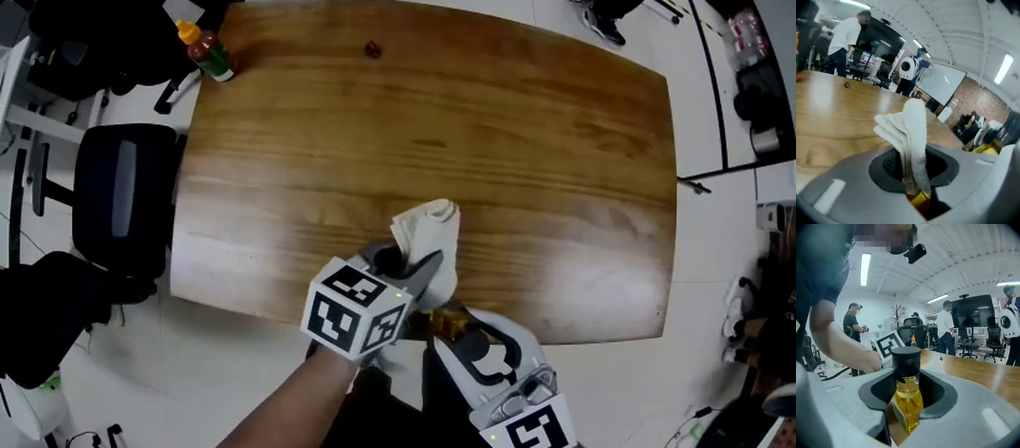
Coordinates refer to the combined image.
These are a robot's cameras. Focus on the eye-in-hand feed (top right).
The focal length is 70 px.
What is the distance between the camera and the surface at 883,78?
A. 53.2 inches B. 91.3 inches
B
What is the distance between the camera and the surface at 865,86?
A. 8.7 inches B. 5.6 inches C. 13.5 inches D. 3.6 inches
C
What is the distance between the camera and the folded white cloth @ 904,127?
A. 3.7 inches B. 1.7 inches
A
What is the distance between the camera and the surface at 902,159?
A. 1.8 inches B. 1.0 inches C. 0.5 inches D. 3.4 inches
D
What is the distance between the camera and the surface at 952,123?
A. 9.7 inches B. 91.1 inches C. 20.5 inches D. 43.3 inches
B
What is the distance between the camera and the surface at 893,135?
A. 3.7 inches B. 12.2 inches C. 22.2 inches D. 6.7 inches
A
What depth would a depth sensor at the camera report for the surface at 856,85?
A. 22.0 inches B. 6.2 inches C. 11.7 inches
C
